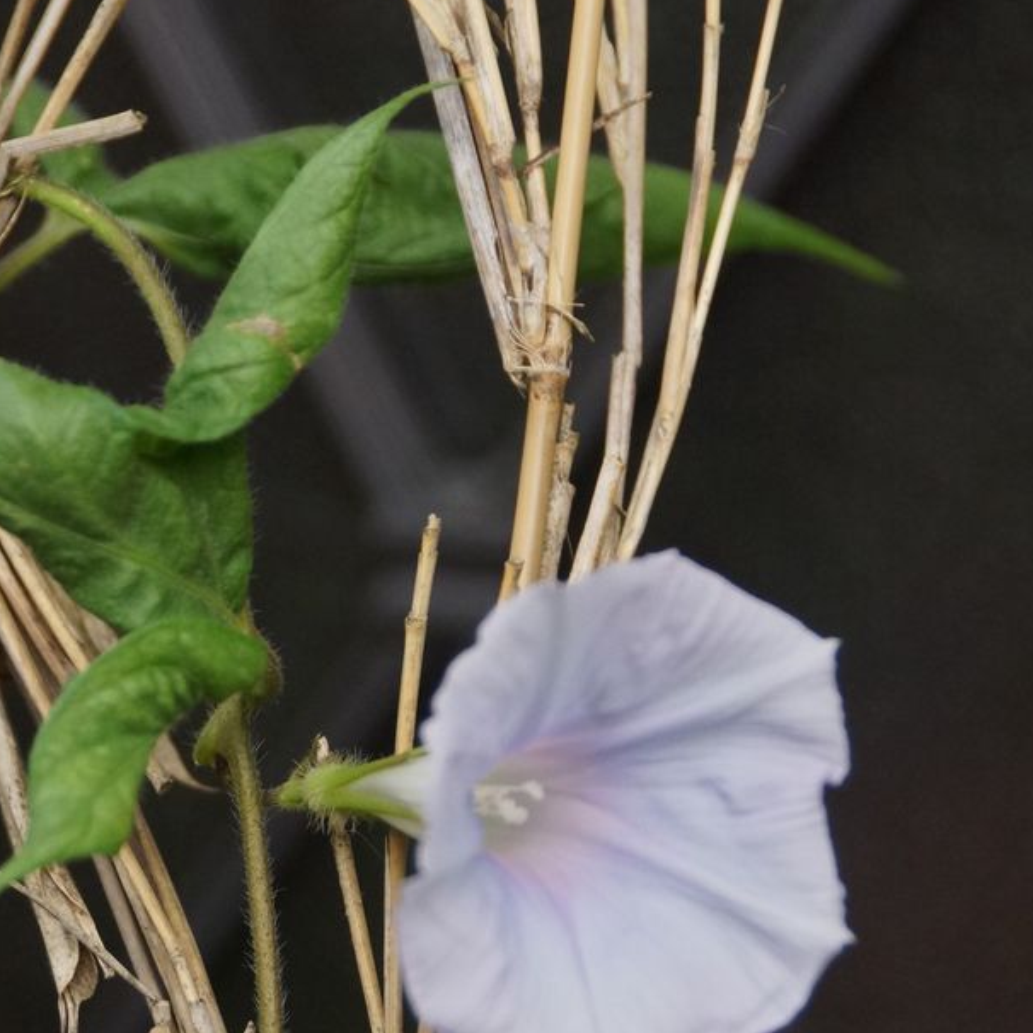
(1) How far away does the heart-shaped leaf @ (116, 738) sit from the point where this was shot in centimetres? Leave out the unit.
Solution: 34.9
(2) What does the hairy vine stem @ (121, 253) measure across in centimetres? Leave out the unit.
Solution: 0.4
